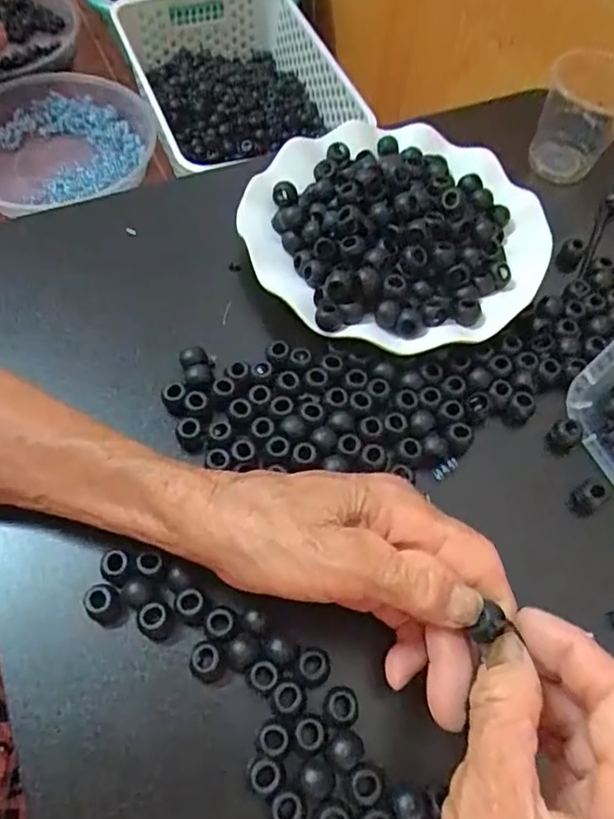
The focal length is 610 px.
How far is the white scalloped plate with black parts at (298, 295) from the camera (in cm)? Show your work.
Opposite edges: (239, 235), (552, 235)
Real span ≈ 18.7 cm
Apparent span = 552 - 239 = 313 px
Distance = focal length · real span / apparent span = 610 · 18.7 / 313 = 36.4 cm
